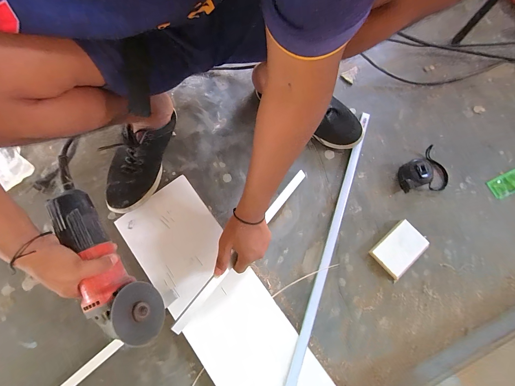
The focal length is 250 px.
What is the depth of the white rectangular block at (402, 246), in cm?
49.5
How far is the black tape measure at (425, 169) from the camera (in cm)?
52.6
